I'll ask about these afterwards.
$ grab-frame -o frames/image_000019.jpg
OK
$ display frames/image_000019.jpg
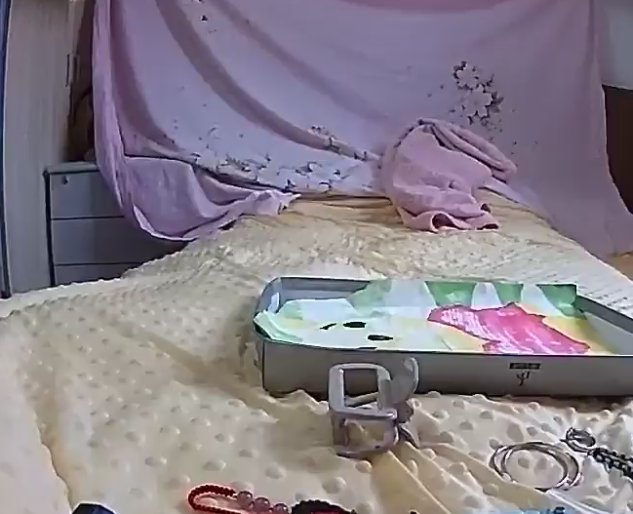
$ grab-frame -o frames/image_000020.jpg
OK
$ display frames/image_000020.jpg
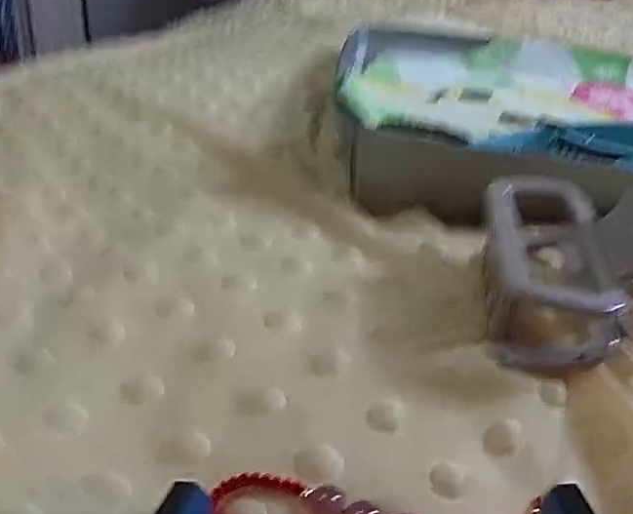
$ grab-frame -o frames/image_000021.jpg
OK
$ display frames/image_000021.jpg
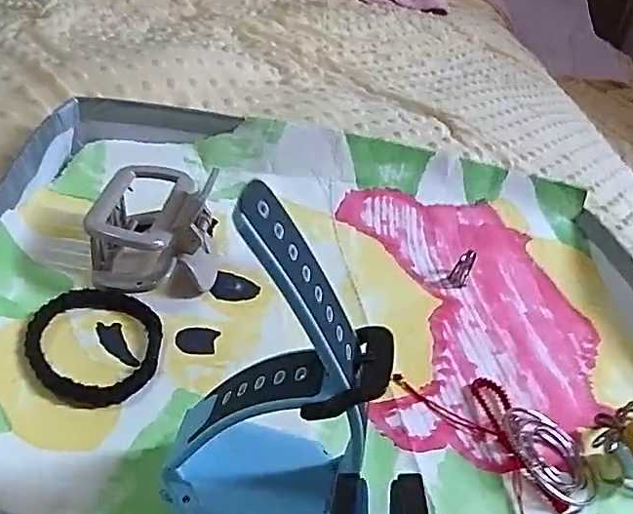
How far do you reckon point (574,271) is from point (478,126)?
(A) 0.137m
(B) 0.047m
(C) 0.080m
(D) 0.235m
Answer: D
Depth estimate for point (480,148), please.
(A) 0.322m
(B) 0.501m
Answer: B
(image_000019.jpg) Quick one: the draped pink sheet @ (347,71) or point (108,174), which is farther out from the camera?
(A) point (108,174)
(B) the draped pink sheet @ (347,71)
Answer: B
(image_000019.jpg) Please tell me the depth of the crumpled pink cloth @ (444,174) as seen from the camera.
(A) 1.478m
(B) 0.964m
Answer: A
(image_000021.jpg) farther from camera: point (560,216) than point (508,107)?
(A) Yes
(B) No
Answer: B
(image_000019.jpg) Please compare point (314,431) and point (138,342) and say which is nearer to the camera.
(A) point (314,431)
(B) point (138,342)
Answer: A
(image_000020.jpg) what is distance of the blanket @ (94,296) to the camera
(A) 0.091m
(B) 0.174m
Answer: B
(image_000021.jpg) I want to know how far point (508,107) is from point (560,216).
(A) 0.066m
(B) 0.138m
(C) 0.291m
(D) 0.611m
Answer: C
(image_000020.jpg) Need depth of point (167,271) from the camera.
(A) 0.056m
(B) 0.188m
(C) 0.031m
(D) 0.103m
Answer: B
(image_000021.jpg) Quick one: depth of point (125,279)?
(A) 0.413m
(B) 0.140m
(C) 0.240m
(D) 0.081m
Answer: C
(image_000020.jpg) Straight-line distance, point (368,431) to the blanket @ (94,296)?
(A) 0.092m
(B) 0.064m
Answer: A
